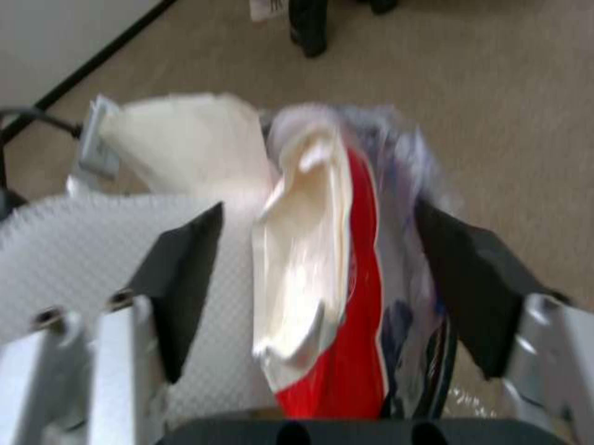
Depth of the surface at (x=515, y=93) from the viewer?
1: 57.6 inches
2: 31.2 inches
2
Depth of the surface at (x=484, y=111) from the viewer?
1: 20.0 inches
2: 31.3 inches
2
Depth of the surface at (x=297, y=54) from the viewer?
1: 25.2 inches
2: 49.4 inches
2
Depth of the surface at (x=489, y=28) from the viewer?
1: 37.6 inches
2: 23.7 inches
1
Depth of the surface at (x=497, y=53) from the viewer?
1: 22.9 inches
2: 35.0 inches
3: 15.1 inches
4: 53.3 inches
2
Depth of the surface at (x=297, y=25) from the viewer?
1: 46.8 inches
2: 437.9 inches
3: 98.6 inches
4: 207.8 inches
1
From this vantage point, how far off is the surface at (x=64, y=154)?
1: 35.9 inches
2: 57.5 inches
2
